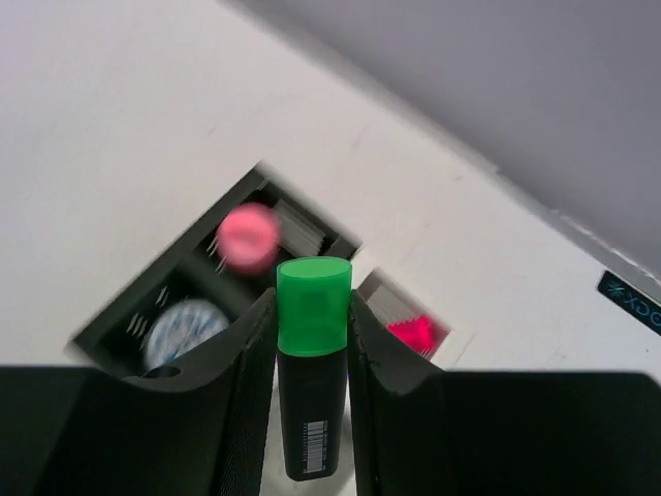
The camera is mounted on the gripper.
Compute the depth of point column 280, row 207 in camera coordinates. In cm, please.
32.4 centimetres

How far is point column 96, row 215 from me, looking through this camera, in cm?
43.2 centimetres

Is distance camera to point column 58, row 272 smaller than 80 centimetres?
yes

